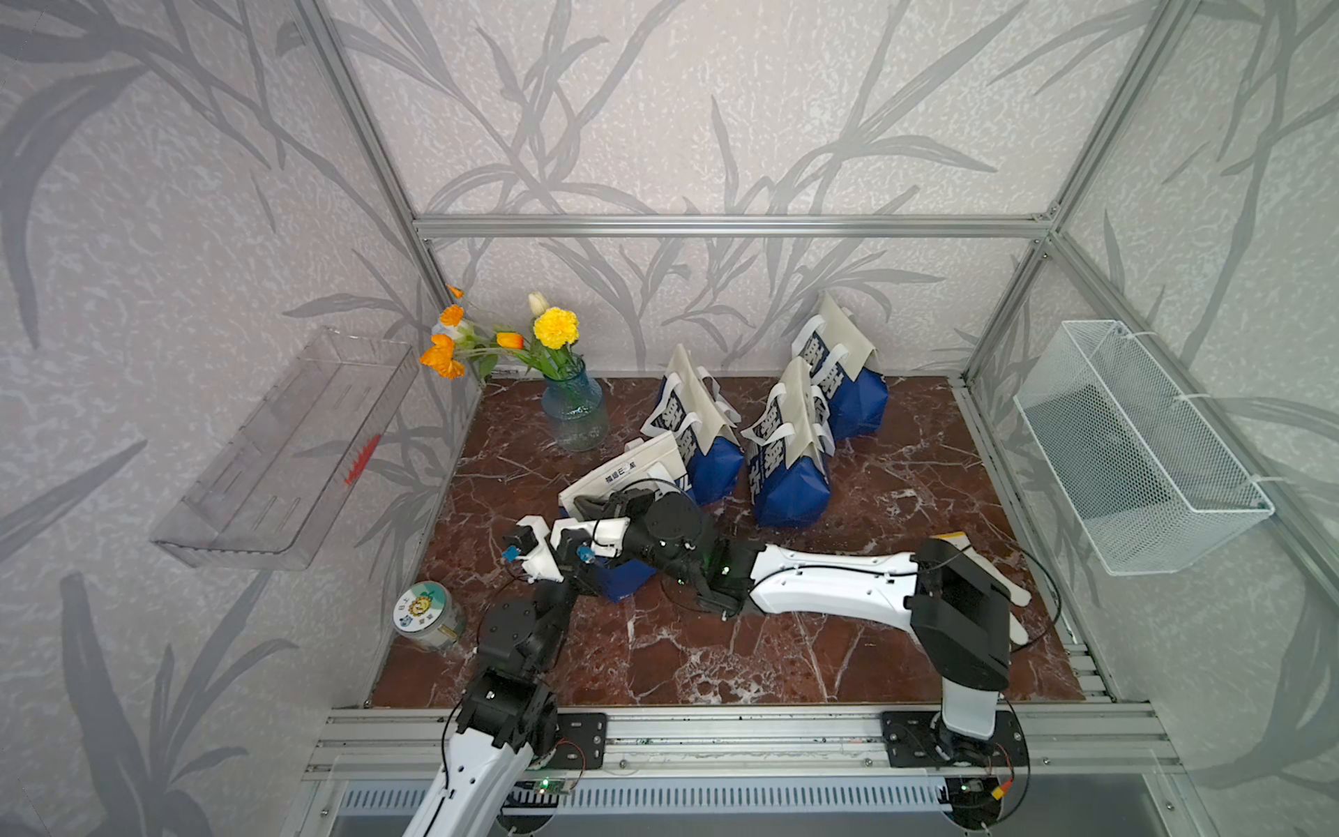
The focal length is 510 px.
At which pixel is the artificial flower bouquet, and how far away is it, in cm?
(454, 340), 92.3 cm
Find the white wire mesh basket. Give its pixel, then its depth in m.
(1101, 457), 1.071 m
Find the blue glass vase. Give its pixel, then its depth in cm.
(575, 413), 101.0 cm
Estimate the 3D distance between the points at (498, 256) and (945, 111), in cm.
84.5
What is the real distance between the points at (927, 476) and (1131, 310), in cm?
43.5
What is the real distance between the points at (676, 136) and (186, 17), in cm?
60.3
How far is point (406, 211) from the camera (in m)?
0.926
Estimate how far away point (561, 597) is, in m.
0.676
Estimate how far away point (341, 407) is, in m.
0.750
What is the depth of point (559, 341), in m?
0.857
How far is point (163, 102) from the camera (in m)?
0.542
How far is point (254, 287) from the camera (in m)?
0.651
